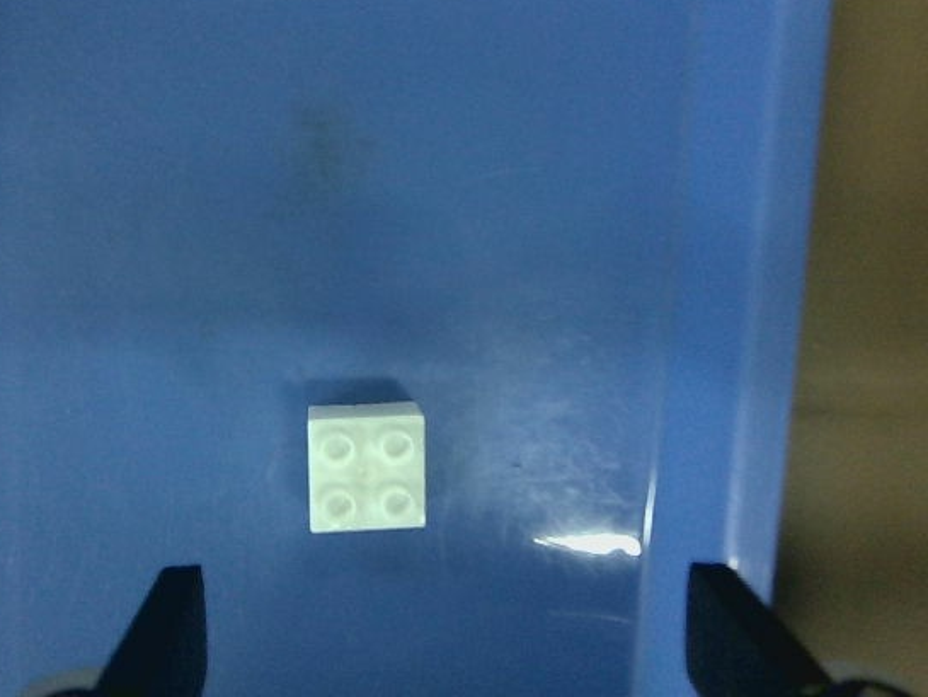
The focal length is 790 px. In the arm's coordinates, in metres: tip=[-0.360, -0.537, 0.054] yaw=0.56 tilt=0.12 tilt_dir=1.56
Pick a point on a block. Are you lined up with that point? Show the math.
Block: at (366, 449)
Where the gripper would land: (420, 494)
Gap right in the picture ~ -0.015 m
Gap up in the picture ~ 0.013 m
Picture right, in the arm's axes = (cos(yaw), sin(yaw)) = (cos(0.56), sin(0.56)) = (0.847, 0.531)
Picture up, in the arm's axes = (-sin(yaw), cos(yaw)) = (-0.531, 0.847)
Move = gap right * picture right + gap up * picture up = -0.015 * (0.847, 0.531) + 0.013 * (-0.531, 0.847) = (-0.020, 0.003) m
New position = tip + move = (-0.360, -0.537) + (-0.020, 0.003) = (-0.380, -0.534) m
Distance to move = sqrt((-0.020)**2 + 0.003**2) = 0.02022 m
Lined up (within 0.02 m)? 0.02022 >= 0.02, so no
